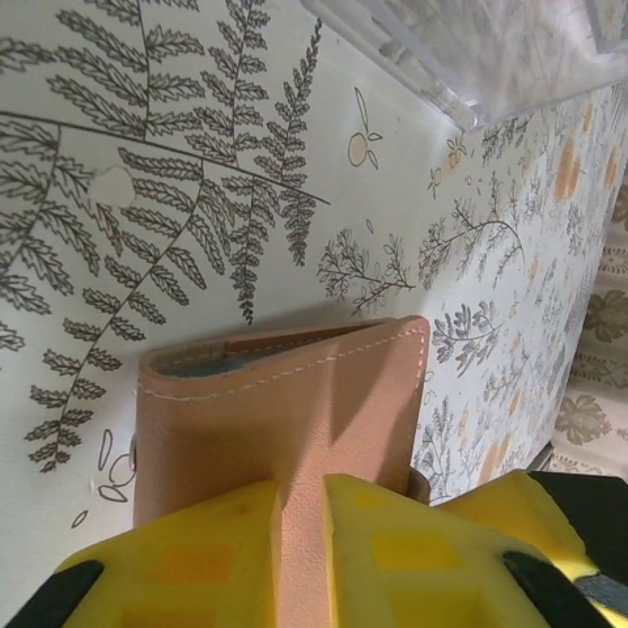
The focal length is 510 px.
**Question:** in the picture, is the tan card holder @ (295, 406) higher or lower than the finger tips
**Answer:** higher

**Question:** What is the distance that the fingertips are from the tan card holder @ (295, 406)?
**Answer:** 18 millimeters

